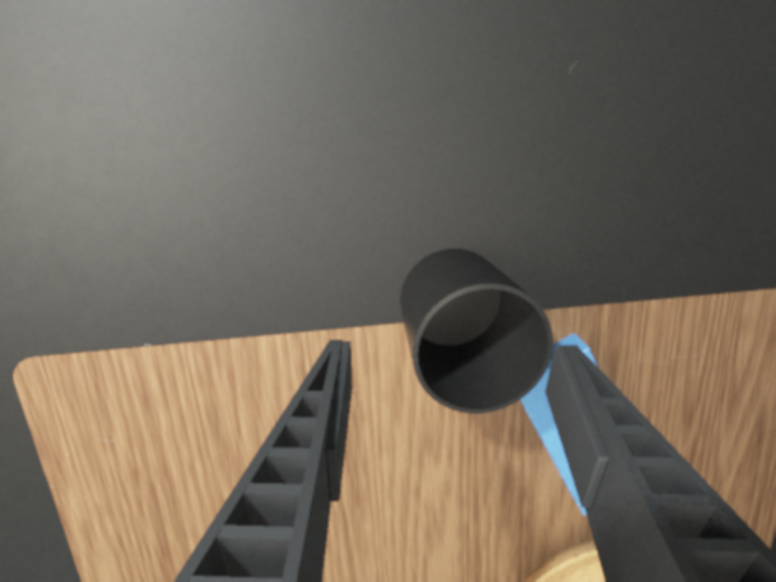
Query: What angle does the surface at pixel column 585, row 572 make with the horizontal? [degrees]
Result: 0 degrees.
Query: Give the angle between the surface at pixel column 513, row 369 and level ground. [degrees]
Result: 88 degrees.
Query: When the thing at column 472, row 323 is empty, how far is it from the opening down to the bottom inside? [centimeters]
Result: 5 centimetres.
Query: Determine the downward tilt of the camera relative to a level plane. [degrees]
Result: 70 degrees.
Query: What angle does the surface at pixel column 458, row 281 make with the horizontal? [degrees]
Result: 89 degrees.
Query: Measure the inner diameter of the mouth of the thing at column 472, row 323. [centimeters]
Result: 5 centimetres.
